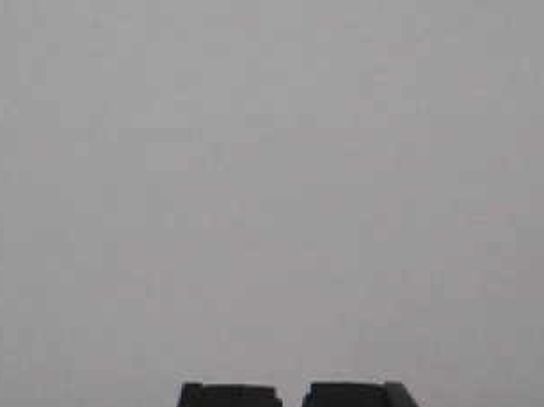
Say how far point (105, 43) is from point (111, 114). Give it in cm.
6.2 centimetres
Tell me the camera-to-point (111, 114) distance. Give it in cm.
78.4 centimetres
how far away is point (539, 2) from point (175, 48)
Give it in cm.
32.2 centimetres
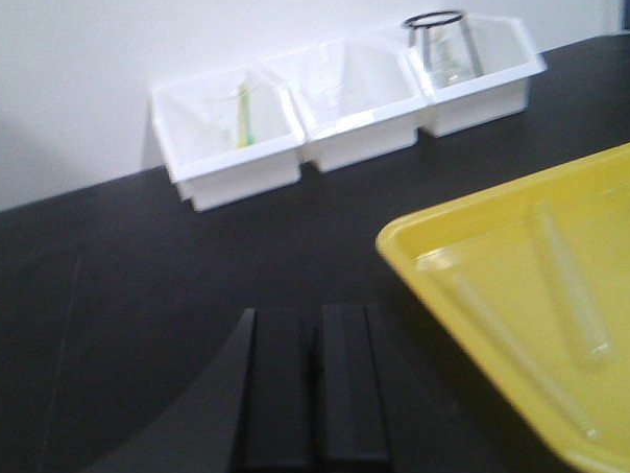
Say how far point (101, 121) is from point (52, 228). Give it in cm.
17.1 centimetres
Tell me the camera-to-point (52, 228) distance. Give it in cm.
64.6 centimetres
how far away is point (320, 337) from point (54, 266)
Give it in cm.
53.4 centimetres
